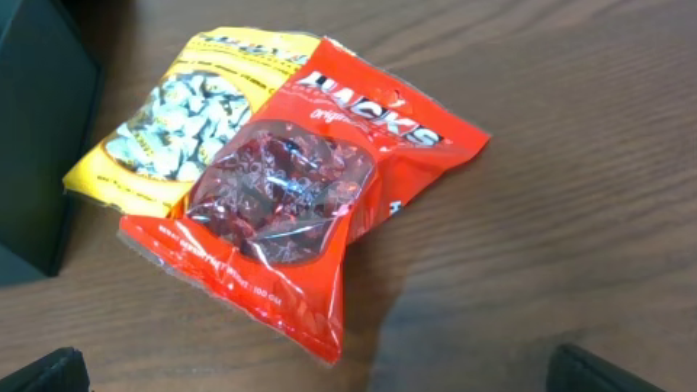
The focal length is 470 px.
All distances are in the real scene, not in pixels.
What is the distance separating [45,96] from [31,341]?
141mm

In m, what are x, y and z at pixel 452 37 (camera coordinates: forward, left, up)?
(0.305, -0.064, 0.100)

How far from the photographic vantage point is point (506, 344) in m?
0.191

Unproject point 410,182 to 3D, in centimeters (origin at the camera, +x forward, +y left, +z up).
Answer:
(22.3, -2.8, 0.6)

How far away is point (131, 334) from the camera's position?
8.40 inches

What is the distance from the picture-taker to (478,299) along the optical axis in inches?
8.02

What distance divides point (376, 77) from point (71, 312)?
0.205m

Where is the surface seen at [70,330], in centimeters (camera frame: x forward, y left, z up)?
(21.9, 13.7, -6.6)

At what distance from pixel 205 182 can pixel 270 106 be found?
0.055 metres

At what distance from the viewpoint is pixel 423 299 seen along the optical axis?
8.13 inches

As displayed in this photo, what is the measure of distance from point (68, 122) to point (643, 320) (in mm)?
320

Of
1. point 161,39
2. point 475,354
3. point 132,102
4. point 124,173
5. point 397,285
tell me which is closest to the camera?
point 475,354

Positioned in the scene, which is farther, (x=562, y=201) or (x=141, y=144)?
(x=141, y=144)

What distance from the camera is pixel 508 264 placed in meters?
0.211

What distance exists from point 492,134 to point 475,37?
0.266 feet

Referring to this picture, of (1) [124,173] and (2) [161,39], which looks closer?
(1) [124,173]

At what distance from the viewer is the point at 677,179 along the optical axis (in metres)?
0.226

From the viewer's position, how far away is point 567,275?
0.206m

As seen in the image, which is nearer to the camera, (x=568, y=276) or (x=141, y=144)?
(x=568, y=276)

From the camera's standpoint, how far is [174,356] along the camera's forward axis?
20.5 cm

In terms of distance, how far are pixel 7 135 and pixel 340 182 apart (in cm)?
17.3

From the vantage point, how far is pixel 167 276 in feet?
0.754

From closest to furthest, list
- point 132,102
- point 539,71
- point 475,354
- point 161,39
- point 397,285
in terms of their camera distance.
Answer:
point 475,354 < point 397,285 < point 539,71 < point 132,102 < point 161,39
